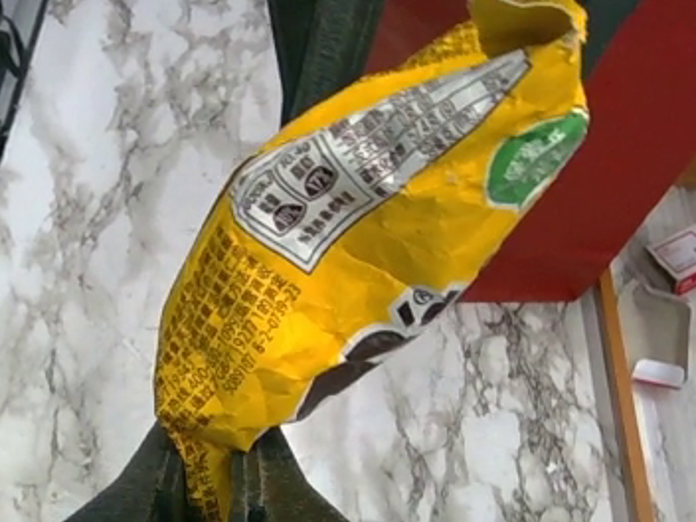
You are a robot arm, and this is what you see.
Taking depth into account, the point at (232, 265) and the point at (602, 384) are 50.9 cm apart.
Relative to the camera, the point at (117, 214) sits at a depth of 54.9 cm.
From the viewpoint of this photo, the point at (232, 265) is 10.9 cm away.
